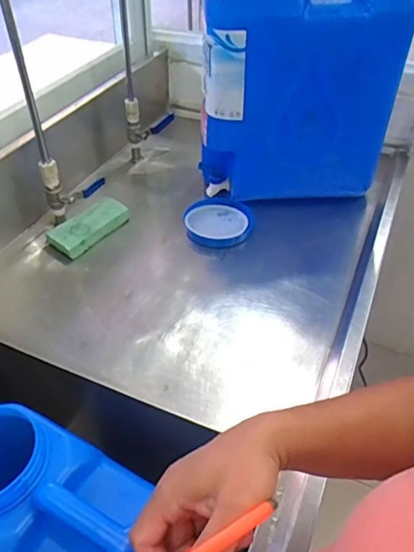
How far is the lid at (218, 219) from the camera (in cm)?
85.7
